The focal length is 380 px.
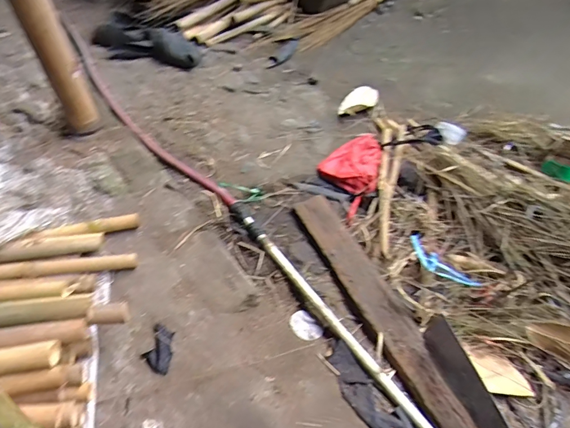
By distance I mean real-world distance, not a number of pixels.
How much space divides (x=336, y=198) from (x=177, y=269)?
18.28 inches

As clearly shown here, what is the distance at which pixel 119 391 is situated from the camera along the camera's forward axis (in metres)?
0.60

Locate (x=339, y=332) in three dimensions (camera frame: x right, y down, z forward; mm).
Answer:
(106, 233, 750)

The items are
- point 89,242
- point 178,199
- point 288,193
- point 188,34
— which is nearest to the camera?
point 89,242

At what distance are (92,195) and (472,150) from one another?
3.472ft

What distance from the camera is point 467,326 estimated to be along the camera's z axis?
2.593 ft

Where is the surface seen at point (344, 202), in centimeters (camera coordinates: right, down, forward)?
(15.0, -2.9, 100.7)

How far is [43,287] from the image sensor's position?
0.63 meters

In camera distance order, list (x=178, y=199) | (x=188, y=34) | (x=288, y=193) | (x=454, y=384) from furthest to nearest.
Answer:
(x=188, y=34), (x=288, y=193), (x=178, y=199), (x=454, y=384)

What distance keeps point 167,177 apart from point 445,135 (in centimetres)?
81.7

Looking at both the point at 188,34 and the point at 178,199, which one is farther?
the point at 188,34

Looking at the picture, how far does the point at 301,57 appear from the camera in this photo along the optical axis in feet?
4.98

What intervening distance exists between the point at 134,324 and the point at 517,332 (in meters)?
0.73

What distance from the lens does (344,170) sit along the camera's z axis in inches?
40.76

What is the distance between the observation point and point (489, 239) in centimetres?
86.6

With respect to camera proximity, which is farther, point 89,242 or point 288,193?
point 288,193

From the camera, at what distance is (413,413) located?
2.171ft

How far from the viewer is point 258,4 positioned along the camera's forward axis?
59.03 inches

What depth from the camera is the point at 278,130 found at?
1188mm

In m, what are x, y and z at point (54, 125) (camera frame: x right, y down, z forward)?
(-0.625, -0.239, 1.005)

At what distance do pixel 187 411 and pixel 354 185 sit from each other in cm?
67.5

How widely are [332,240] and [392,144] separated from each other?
14.39 inches

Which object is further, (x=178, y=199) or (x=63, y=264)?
(x=178, y=199)
